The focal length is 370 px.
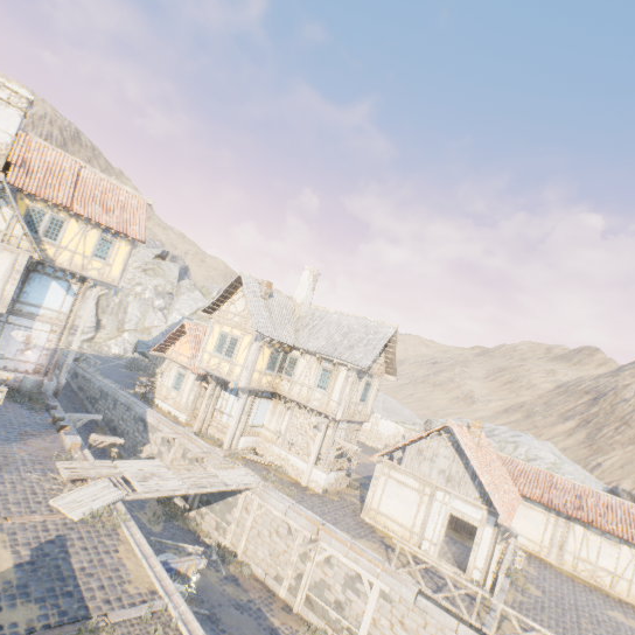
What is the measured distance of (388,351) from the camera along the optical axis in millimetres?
23079

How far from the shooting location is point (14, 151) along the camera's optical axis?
708 inches

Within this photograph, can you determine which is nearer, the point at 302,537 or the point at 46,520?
the point at 46,520

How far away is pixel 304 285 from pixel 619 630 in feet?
73.1

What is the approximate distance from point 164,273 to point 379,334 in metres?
48.5

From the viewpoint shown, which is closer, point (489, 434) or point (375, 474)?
point (375, 474)

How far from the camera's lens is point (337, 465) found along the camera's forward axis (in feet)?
70.9

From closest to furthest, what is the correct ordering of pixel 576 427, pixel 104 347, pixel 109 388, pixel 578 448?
pixel 109 388
pixel 104 347
pixel 578 448
pixel 576 427

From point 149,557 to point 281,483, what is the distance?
9.71m

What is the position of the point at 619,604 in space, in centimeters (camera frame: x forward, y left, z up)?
(1912, -1498, -1429)

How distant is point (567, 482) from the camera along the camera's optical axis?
2430 centimetres

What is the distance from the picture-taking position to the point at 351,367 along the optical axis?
20.2 meters

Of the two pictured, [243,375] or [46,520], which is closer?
[46,520]

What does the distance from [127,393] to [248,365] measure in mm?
11603

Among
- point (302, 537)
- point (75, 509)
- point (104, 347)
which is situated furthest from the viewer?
point (104, 347)

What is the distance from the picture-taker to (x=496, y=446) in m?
35.6

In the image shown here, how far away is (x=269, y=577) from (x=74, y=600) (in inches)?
402

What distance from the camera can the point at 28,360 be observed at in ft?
64.0

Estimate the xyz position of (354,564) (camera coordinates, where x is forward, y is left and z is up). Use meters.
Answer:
(14.65, -1.41, -9.66)

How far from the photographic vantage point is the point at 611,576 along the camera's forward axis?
20341 millimetres

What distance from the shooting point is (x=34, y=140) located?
19.3m

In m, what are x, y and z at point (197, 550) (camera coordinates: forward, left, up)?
(13.87, 4.50, -8.74)

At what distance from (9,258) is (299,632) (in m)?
20.7
